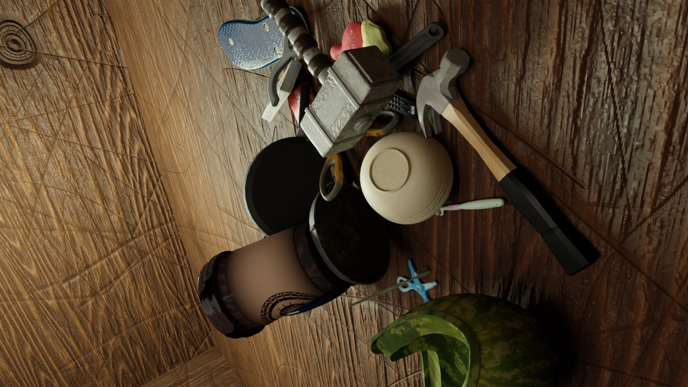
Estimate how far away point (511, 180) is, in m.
0.643
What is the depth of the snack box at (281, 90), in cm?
107.7
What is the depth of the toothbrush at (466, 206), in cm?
76.2
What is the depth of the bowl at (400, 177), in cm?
76.1
